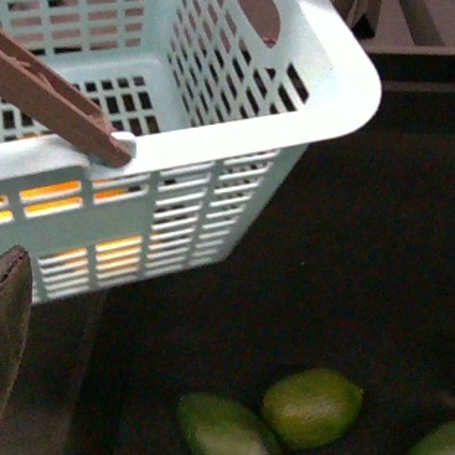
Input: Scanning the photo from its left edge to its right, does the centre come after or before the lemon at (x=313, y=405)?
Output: Before.
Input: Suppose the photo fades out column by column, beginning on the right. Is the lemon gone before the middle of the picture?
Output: Yes.
